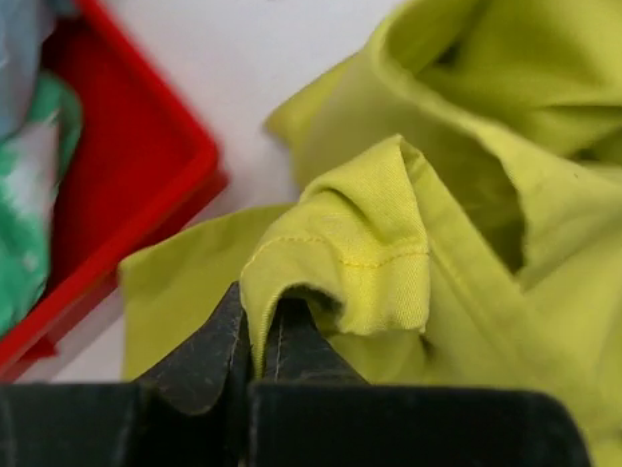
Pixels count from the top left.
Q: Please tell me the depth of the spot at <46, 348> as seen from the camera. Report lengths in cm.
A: 40.2
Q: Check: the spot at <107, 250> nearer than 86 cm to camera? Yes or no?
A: yes
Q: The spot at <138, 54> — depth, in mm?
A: 354
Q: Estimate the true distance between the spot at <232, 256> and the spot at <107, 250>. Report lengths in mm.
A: 89
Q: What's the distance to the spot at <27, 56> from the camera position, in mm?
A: 349
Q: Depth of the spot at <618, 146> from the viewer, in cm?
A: 30.4
